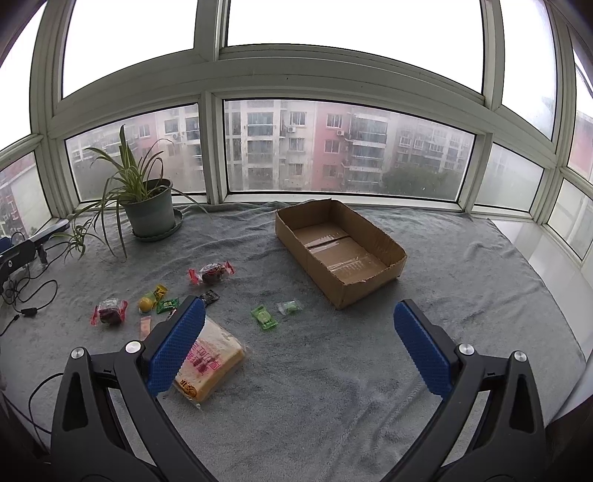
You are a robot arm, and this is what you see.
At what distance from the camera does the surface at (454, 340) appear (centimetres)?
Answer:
29.3 cm
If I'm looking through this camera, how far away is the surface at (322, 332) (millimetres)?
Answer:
327 mm
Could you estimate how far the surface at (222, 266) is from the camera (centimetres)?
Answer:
40.9 cm
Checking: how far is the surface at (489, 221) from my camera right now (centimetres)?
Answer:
67.3 cm
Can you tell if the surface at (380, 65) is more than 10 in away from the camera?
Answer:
Yep
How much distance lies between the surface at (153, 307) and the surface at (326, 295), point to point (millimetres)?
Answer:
310 mm
